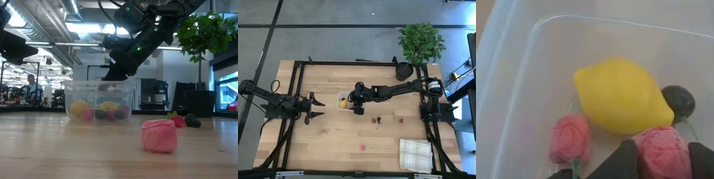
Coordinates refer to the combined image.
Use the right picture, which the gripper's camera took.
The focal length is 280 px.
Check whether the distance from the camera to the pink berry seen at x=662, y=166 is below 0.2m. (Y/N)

Y

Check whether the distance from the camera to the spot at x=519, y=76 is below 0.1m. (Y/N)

N

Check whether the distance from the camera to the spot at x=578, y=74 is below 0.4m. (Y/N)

Y

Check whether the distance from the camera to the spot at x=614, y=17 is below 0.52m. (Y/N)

Y

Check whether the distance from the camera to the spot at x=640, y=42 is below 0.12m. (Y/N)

N

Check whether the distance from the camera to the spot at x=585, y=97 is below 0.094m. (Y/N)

N

